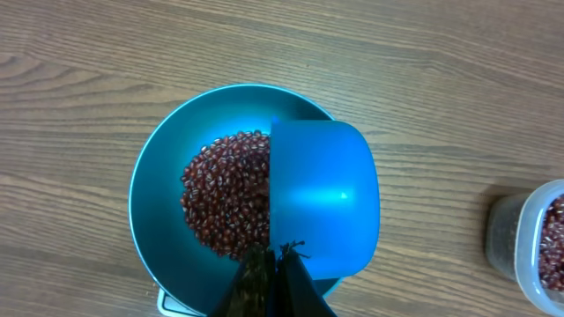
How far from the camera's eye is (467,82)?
31.7cm

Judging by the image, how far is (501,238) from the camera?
273mm

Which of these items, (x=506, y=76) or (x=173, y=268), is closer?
(x=173, y=268)

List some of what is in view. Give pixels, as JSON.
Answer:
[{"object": "blue scoop", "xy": [325, 198]}]

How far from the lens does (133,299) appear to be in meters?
0.29

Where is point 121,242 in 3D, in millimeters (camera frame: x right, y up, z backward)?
(-162, -88, -292)

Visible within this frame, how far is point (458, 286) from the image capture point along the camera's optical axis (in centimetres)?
30.3

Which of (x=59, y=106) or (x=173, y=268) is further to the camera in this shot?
(x=59, y=106)

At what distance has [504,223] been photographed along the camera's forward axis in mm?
274

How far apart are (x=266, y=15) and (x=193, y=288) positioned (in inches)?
10.92

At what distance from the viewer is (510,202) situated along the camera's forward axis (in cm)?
28.0

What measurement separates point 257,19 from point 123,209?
247 mm

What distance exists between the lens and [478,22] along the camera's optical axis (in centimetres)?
32.3

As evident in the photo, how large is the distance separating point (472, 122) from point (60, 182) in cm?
44.6

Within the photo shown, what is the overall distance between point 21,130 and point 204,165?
0.21 metres

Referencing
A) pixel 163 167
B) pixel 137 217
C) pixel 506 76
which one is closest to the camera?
pixel 137 217

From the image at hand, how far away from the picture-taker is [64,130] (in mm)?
296

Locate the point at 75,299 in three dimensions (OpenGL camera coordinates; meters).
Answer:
(-0.206, -0.144, -0.286)
